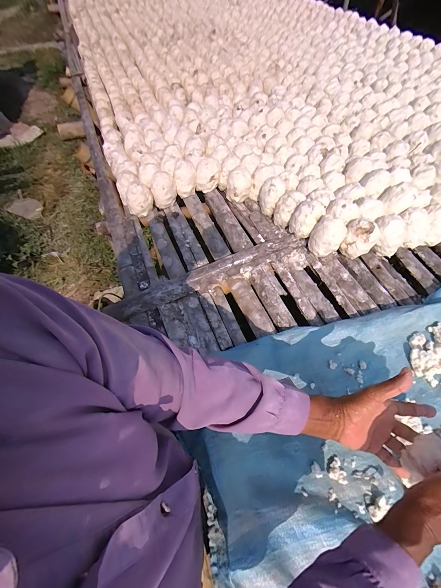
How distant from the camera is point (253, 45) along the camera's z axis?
4.864ft

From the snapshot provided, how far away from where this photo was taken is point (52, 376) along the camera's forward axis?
163 mm

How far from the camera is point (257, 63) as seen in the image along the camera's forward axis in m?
1.35

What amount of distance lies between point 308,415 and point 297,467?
18.8cm

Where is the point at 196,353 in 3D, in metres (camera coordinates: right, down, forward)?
(-0.032, 0.081, 0.352)

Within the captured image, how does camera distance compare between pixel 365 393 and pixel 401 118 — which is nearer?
pixel 365 393

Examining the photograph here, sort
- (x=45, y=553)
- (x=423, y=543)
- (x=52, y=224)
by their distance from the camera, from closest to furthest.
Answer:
1. (x=45, y=553)
2. (x=423, y=543)
3. (x=52, y=224)

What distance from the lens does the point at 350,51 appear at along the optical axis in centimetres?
133.9

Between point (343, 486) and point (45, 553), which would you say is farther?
point (343, 486)

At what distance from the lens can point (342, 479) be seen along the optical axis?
0.46m

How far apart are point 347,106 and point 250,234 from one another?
2.363ft

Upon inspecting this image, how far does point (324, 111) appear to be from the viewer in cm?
104.8

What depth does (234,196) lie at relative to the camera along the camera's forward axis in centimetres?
86.4

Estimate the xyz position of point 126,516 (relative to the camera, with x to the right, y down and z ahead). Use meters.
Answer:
(-0.066, 0.157, 0.185)

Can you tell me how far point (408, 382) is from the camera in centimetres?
35.3

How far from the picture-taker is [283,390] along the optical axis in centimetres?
36.7

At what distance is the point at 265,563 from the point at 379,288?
61.1 cm

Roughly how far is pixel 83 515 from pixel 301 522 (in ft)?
1.35

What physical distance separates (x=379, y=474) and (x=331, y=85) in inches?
55.24

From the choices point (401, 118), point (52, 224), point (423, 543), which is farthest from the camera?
point (52, 224)

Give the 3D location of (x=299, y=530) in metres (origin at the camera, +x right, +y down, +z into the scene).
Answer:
(0.127, 0.378, 0.418)

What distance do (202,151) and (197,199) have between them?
0.573 ft

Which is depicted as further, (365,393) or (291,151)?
(291,151)
